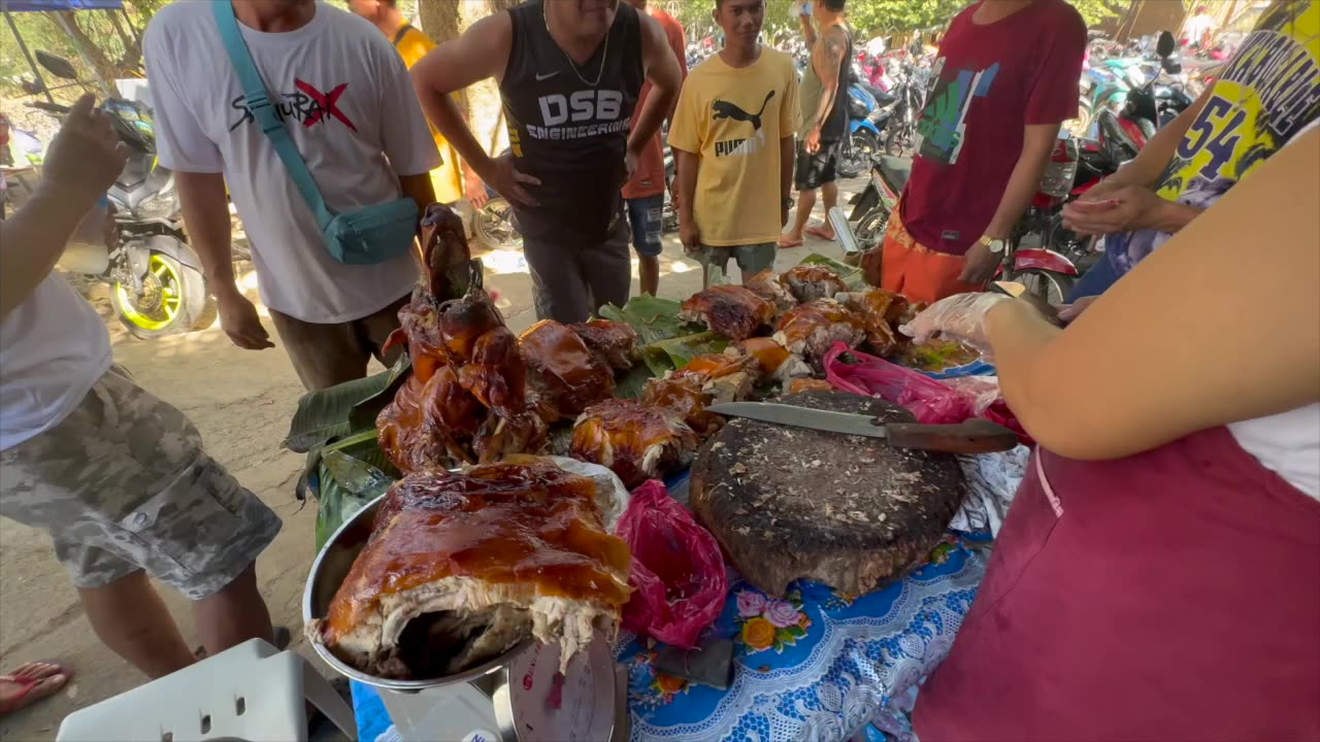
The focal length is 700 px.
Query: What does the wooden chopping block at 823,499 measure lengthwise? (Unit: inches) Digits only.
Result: 12.2
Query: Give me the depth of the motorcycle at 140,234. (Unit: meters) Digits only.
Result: 2.942
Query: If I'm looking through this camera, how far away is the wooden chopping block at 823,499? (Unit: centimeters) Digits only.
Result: 81.2
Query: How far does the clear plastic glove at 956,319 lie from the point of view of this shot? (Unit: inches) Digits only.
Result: 35.4
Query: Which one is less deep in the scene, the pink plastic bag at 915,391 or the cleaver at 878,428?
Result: cleaver
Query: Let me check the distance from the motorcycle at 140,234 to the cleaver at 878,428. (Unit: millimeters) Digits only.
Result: 3271
